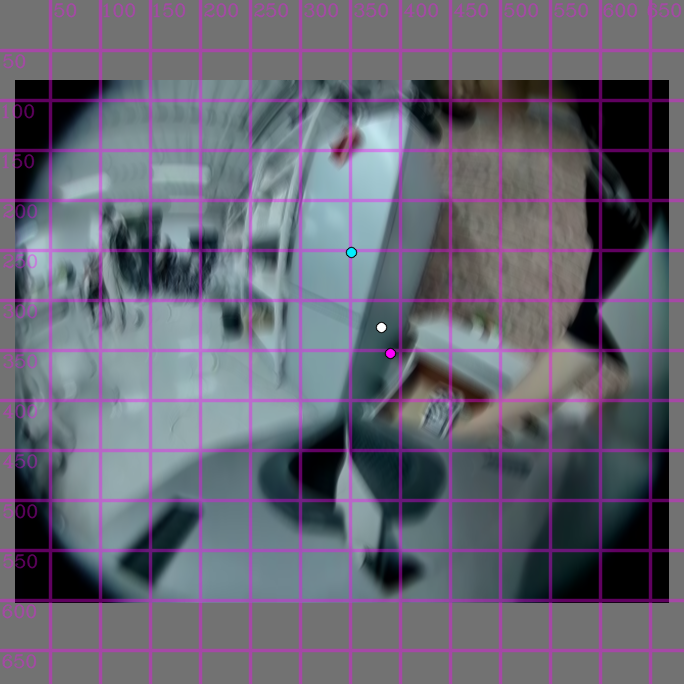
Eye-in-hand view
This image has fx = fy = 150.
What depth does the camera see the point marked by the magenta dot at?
Around 38.2 inches

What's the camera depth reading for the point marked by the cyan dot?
Around 19.0 inches

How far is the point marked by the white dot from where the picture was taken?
Around 27.1 inches

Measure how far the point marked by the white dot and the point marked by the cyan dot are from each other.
Around 13.7 inches

